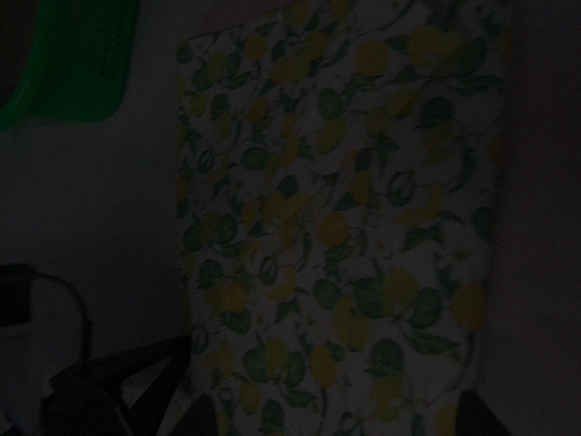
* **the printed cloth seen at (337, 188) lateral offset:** right: 0.7 cm
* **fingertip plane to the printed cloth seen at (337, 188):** 17.9 cm
